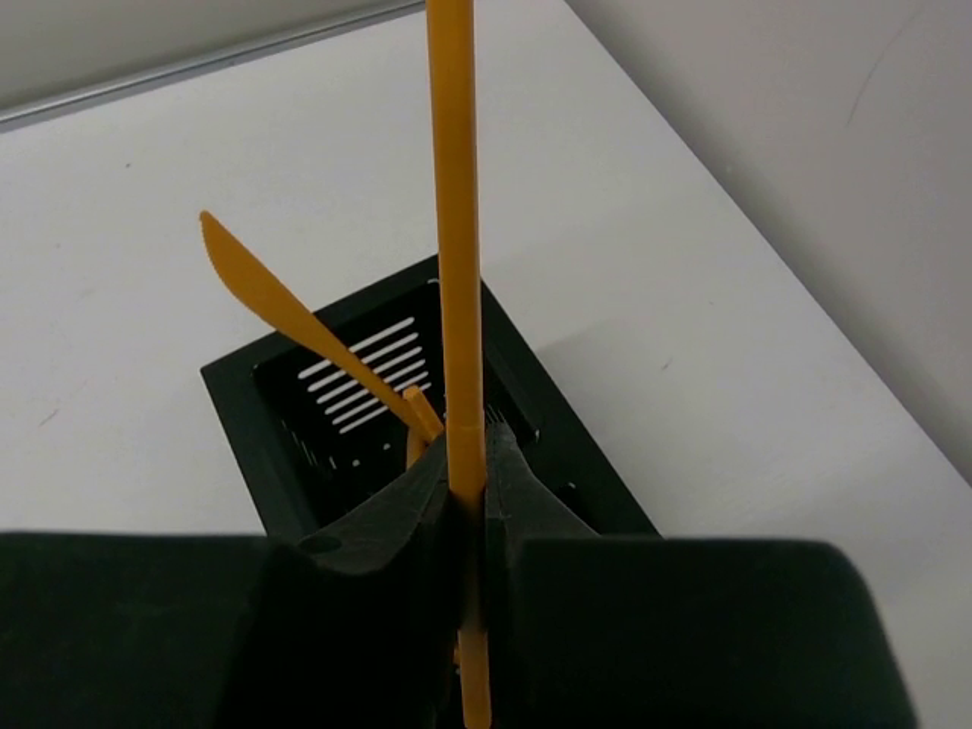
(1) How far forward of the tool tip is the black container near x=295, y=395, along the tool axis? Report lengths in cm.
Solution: About 5.6 centimeters.
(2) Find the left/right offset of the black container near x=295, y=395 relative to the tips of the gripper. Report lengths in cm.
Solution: For the black container near x=295, y=395: 7.4 centimeters to the left.
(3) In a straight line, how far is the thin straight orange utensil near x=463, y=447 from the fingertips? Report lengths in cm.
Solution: It measures 5.0 centimeters.
